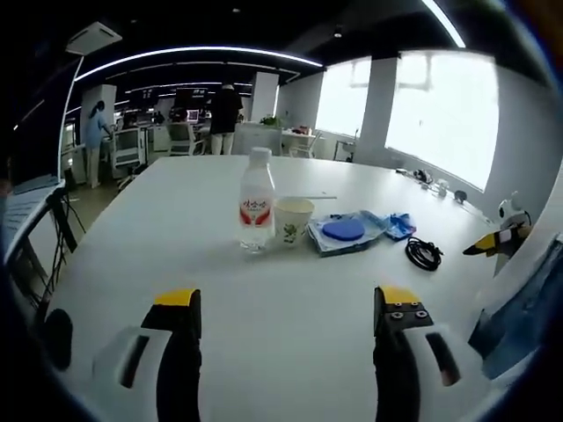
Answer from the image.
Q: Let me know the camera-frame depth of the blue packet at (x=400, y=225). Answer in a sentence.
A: The estimated depth of the blue packet at (x=400, y=225) from the camera is 467 mm.
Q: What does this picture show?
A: A wide-angle view from a robot shows a white table in an office, with a bottle, a paper cup, a blue oval item on a packet and a coiled black cable, while two people stand in the background.
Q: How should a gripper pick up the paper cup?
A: Grip it gently around its sides so that it doesn't get crushed.
